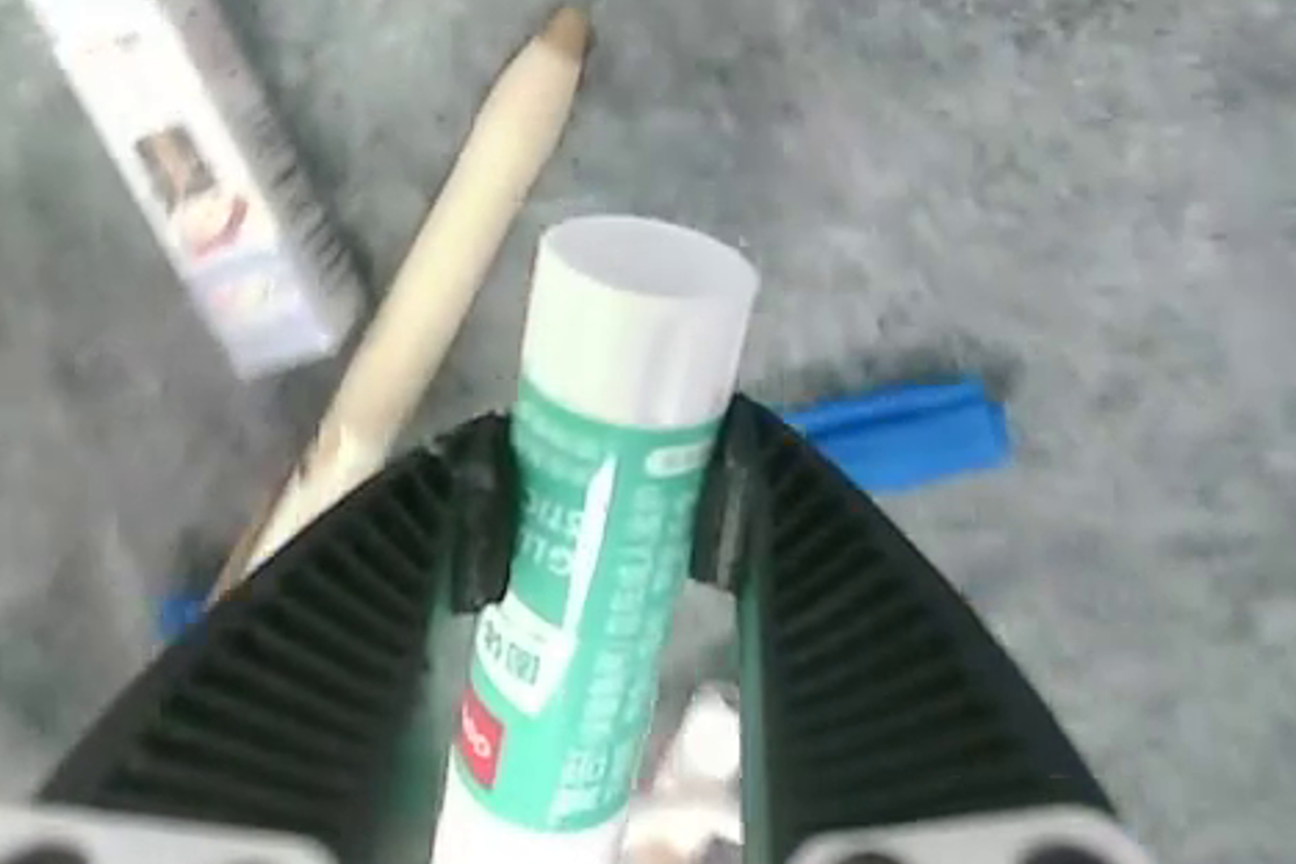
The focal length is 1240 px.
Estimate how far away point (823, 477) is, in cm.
12.0
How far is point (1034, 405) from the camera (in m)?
0.187
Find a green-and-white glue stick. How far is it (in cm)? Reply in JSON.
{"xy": [599, 527], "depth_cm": 12.4}
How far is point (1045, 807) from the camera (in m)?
0.082
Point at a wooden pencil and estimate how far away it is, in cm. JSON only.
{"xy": [444, 278], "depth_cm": 18.1}
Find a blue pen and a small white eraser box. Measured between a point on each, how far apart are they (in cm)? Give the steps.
Blue pen: pixel (887, 438), depth ≈ 18.2 cm
Small white eraser box: pixel (195, 150), depth ≈ 17.0 cm
Difference across the image ≈ 10.4 cm
Depth difference = 18.2 - 17.0 = 1.2 cm
Distance = sqrt(difference across the image^2 + depth difference^2) = sqrt(10.4^2 + 1.2^2) = 10.5 cm
